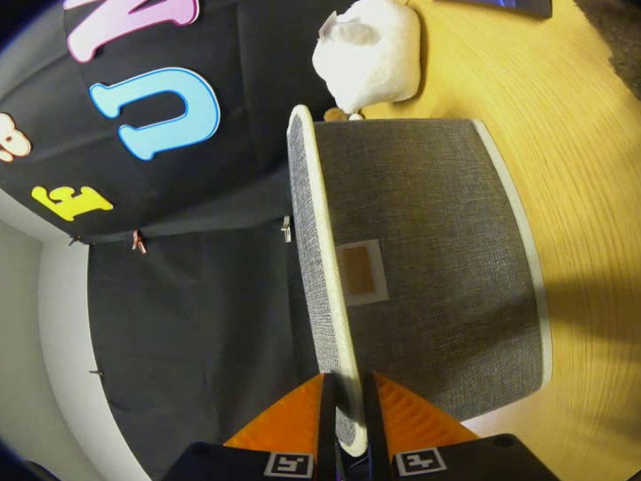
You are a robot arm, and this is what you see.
Point 315,44 lies at roughly 475 millimetres from the camera.
Point 464,143 lies at roughly 201 millimetres from the camera.
The black cloth wall seen at 189,298 appears at a camera distance of 1080 millimetres.
The estimated distance from the black cloth wall seen at 189,298 to point 404,348 is 1108 millimetres.
Of point 387,394 and point 301,335, the one farther from the camera is point 301,335.
